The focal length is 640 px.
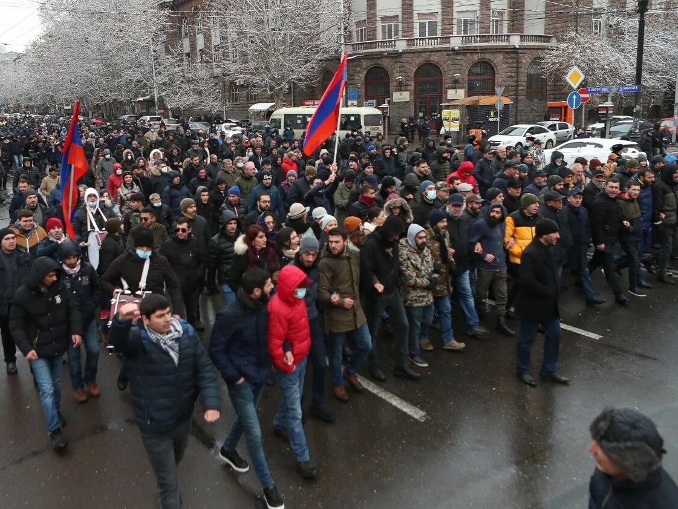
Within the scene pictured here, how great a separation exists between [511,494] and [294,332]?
1944mm

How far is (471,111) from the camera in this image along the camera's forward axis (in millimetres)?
39052

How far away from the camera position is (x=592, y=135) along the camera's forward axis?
89.3 ft

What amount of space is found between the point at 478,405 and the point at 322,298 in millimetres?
1789

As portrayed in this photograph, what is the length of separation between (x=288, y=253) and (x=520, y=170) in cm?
635

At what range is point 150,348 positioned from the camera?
3.95m

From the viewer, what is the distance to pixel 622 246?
910 cm

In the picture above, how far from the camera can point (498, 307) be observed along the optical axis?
789 centimetres

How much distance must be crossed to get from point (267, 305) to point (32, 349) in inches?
84.8

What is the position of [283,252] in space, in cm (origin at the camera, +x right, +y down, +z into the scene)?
(-52, -2, 613)

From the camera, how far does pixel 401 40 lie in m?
44.2

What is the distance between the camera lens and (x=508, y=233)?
7.94m

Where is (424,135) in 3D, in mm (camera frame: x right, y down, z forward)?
(4496, -6288, 34084)

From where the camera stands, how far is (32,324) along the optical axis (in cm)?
533

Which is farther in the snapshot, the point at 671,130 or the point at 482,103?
the point at 482,103

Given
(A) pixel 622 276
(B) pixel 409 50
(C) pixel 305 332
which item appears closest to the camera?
(C) pixel 305 332

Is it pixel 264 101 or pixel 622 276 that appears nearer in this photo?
pixel 622 276

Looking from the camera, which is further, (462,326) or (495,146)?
(495,146)

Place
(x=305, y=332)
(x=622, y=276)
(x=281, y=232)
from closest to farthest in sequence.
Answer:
(x=305, y=332), (x=281, y=232), (x=622, y=276)

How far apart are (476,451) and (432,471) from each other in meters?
0.49

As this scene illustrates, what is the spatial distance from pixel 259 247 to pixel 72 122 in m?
3.18

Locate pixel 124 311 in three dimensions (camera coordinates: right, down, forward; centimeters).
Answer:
(-127, 34, 378)

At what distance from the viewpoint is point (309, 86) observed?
49.7 m
